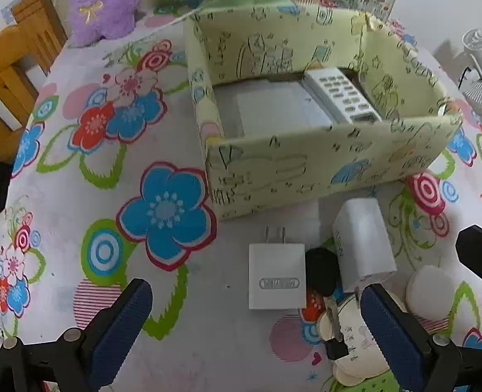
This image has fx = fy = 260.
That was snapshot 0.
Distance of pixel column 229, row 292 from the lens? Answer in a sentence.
The picture puts pixel column 229, row 292 at a depth of 18.0 cm.
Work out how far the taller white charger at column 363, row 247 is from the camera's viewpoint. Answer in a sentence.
The taller white charger at column 363, row 247 has a depth from the camera of 14.6 cm.
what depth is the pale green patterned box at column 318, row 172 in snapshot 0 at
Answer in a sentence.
The pale green patterned box at column 318, row 172 in snapshot 0 appears at a camera distance of 15.5 cm.
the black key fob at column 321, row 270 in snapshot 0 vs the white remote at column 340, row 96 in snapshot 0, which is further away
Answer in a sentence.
Of the two, the black key fob at column 321, row 270 in snapshot 0 and the white remote at column 340, row 96 in snapshot 0, the farther is the white remote.
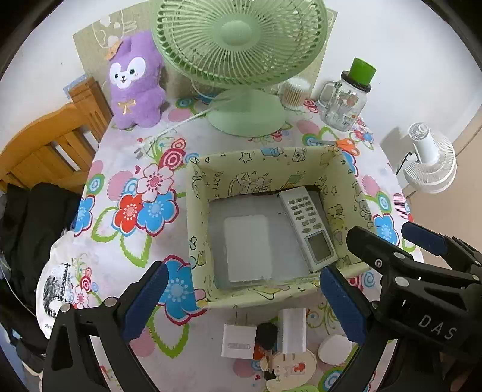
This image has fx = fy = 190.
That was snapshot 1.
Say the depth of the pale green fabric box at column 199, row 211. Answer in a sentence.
The pale green fabric box at column 199, row 211 has a depth from the camera of 17.8 cm.
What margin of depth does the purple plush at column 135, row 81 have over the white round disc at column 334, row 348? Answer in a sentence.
The distance from the camera to the purple plush at column 135, row 81 exceeds that to the white round disc at column 334, row 348 by 6.6 cm.
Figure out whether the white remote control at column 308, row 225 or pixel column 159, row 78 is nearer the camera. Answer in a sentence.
Comparing how far pixel column 159, row 78 and the white remote control at column 308, row 225 are from the camera, the nearer is the white remote control at column 308, row 225.
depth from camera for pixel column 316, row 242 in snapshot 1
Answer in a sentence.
The depth of pixel column 316, row 242 in snapshot 1 is 23.1 cm.
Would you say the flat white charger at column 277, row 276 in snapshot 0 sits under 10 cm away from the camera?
nope
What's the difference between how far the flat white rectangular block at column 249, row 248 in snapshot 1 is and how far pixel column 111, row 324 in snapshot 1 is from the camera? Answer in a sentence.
Depth-wise, the flat white rectangular block at column 249, row 248 in snapshot 1 exceeds pixel column 111, row 324 in snapshot 1 by 16.1 cm.
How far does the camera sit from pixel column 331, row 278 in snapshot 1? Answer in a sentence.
Relative to the camera, pixel column 331, row 278 in snapshot 1 sits at a depth of 9.2 cm.
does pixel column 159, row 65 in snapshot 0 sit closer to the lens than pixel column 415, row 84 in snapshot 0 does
nope
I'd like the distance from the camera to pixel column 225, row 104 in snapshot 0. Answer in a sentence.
Looking through the camera, pixel column 225, row 104 in snapshot 0 is about 23.6 cm away.
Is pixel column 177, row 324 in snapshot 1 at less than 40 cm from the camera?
yep
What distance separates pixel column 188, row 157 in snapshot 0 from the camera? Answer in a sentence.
The distance between the lens and pixel column 188, row 157 in snapshot 0 is 22.8 cm.
